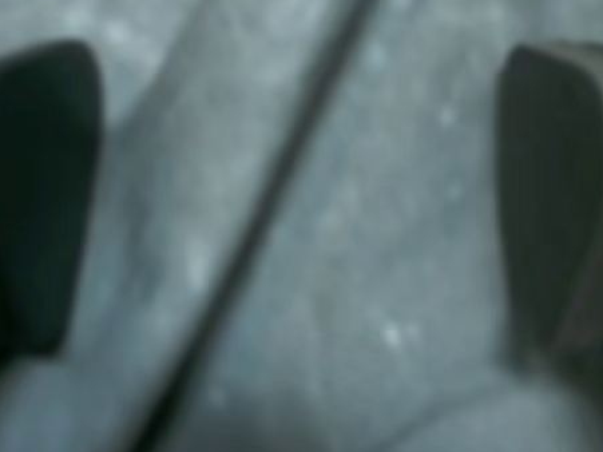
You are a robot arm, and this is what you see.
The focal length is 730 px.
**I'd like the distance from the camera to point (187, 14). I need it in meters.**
0.122

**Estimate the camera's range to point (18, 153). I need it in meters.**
0.084

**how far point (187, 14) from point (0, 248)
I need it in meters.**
0.058

